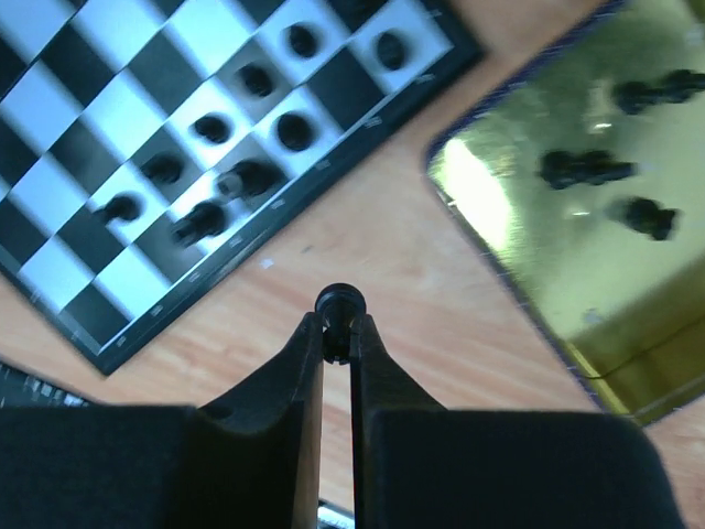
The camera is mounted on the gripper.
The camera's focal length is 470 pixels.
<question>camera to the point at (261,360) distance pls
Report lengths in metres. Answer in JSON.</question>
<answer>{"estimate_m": 0.292}</answer>
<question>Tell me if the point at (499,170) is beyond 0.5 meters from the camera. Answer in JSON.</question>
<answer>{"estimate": false}</answer>
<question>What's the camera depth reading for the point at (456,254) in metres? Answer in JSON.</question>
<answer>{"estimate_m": 0.262}</answer>
